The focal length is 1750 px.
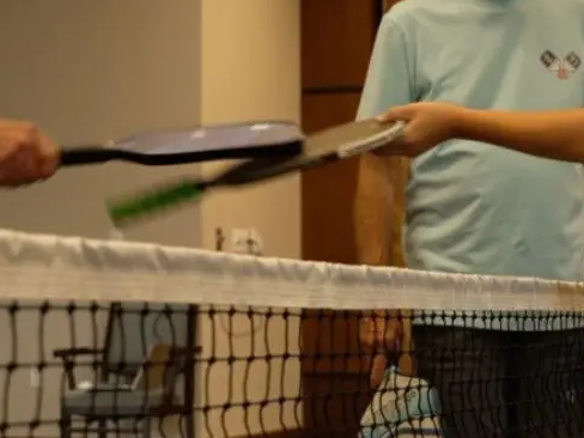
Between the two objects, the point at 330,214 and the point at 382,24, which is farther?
the point at 330,214

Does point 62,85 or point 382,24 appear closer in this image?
point 382,24

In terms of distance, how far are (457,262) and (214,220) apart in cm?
563

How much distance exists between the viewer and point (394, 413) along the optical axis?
3206 millimetres

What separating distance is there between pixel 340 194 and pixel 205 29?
4.90 ft

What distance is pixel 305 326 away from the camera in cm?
1018

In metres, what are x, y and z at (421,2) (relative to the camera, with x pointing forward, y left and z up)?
(3.49, -0.26, 0.43)

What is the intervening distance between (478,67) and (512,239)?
0.34 metres

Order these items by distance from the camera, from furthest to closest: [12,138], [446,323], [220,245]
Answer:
[220,245] > [446,323] > [12,138]

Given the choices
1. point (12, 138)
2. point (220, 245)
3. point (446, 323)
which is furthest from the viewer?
point (220, 245)

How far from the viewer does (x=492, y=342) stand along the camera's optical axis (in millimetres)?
3288

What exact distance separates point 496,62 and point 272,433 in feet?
19.2

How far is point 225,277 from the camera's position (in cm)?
233

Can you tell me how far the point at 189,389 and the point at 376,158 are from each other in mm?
4020

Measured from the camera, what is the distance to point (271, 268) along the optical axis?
2429 millimetres

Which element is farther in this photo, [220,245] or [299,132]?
[220,245]

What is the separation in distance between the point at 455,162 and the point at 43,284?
1.58m

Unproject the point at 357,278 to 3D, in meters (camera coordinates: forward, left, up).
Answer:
(2.63, -0.10, -0.09)

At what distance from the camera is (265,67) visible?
9.71 meters

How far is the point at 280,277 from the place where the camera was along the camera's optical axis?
2460 mm

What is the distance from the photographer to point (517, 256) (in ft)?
11.2

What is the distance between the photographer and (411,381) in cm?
328

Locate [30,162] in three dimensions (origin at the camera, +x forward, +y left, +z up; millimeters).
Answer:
(2558, 384, 84)
